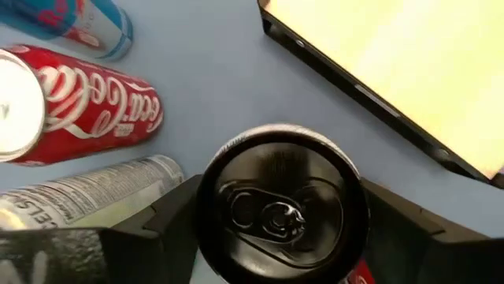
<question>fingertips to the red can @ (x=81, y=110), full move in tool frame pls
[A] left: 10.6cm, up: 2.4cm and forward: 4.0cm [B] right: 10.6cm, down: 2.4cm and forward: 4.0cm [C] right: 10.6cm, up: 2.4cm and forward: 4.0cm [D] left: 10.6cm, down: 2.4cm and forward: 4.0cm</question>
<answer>A</answer>
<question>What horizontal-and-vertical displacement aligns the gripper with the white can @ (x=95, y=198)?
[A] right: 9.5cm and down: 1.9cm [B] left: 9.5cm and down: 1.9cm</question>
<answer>B</answer>
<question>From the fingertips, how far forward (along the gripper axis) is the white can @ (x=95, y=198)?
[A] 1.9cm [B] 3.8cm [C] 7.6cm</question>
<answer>A</answer>
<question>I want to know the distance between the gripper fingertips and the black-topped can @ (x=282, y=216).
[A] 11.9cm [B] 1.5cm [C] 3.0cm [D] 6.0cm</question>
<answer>C</answer>
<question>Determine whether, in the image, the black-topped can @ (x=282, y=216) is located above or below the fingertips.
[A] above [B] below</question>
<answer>B</answer>
